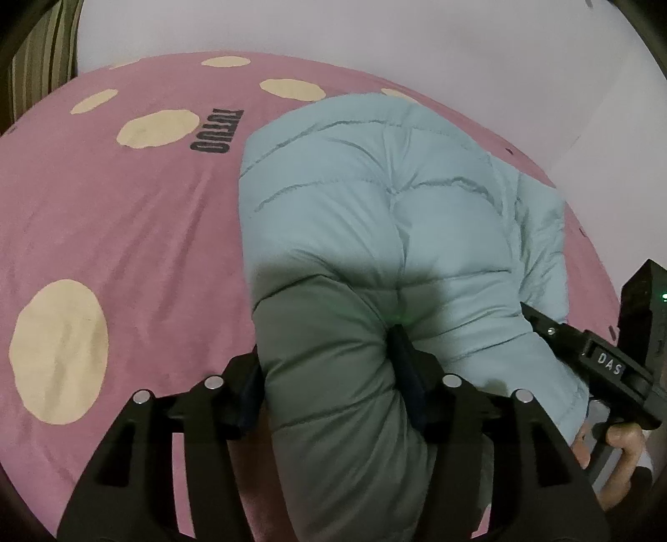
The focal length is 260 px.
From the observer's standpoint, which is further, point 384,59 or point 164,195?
point 384,59

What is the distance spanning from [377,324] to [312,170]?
3.14 inches

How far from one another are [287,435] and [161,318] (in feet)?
0.320

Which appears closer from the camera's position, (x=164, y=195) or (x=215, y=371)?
(x=215, y=371)

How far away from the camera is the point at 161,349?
10.9cm

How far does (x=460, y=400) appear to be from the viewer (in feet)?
0.203

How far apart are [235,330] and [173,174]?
0.150 metres

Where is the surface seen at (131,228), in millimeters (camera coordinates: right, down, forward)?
(-144, -32, 138)

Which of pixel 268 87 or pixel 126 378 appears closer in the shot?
pixel 126 378

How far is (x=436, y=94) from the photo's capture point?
57.8cm

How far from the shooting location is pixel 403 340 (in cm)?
9.6

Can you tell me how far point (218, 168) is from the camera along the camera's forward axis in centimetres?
20.0

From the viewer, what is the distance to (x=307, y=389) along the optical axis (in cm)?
7.8

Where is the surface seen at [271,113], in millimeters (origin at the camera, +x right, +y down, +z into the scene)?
(-80, -202, 274)

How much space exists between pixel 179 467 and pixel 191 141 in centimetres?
27.1

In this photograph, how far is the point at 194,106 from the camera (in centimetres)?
24.2

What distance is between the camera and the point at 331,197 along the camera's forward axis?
11.5 centimetres
